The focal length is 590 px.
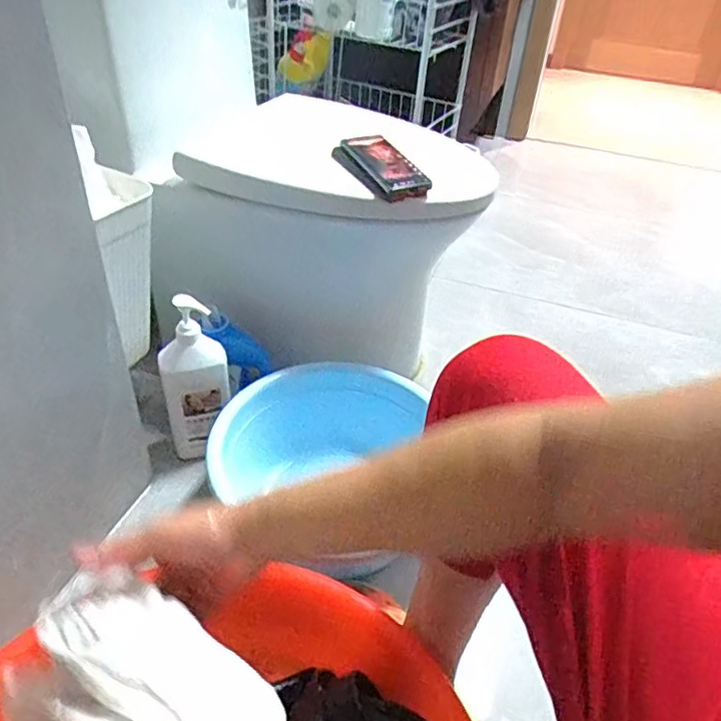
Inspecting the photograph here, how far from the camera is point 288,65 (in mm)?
1366

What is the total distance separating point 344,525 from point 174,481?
0.609m

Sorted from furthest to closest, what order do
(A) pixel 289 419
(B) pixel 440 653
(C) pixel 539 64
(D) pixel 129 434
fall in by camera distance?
1. (C) pixel 539 64
2. (A) pixel 289 419
3. (D) pixel 129 434
4. (B) pixel 440 653

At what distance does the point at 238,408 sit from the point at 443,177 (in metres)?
0.649

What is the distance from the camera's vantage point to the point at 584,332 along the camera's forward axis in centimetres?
146.4

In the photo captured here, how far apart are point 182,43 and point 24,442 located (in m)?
0.783

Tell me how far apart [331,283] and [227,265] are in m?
0.182

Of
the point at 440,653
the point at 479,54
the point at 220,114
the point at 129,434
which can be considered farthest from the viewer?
the point at 479,54

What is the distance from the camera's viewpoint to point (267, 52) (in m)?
1.256

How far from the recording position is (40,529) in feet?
2.367

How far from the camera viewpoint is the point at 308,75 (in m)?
1.384

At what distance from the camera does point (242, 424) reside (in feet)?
3.064

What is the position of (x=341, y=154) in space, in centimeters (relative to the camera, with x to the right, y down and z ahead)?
(-2.8, -31.2, 88.8)

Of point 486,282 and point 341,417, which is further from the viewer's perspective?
point 486,282

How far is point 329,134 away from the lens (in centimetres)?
119.3

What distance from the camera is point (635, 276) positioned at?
159.4cm

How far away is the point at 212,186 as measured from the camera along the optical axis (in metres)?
0.852

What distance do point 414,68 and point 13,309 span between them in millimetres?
922

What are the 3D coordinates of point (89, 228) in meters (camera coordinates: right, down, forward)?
(-0.304, -0.148, 0.658)

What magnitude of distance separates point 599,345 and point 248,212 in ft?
3.238

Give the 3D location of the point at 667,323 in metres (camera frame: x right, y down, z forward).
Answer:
(0.726, -0.087, 1.387)

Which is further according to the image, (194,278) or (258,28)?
(258,28)

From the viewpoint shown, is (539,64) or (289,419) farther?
(539,64)
